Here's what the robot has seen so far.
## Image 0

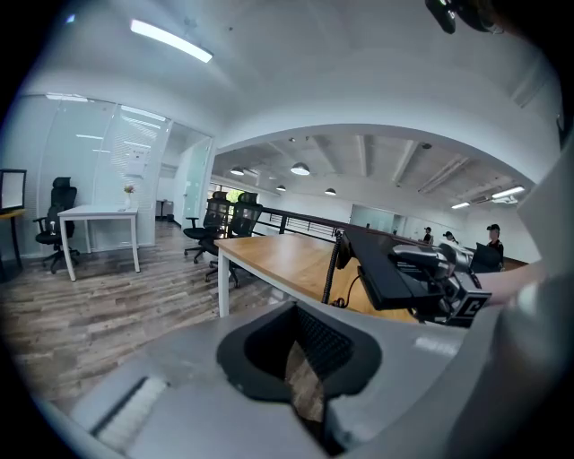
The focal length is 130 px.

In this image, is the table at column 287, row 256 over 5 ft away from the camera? No
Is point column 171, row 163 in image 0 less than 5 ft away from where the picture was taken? No
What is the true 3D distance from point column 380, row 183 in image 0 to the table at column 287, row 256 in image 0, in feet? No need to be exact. 20 ft or so.
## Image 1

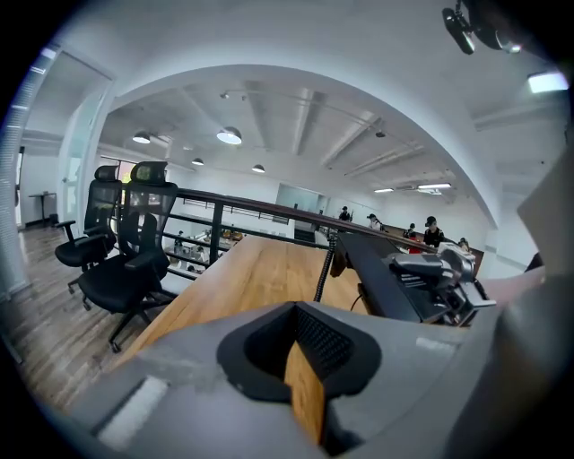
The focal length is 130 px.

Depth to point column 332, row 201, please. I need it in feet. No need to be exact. I'd estimate 19 ft.
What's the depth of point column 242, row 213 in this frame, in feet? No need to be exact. About 19 ft from the camera.
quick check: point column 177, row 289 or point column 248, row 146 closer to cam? Point column 177, row 289 is nearer.
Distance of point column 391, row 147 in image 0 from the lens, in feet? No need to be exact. 10 ft, roughly.
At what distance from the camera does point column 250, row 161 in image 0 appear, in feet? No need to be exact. It's 17 ft away.
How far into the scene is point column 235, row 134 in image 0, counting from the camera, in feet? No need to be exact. Estimated at 7 ft.
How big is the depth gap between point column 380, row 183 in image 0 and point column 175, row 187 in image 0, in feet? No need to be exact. Point column 380, row 183 in image 0 sits 4 ft further back.
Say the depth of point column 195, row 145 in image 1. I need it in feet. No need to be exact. 13 ft.
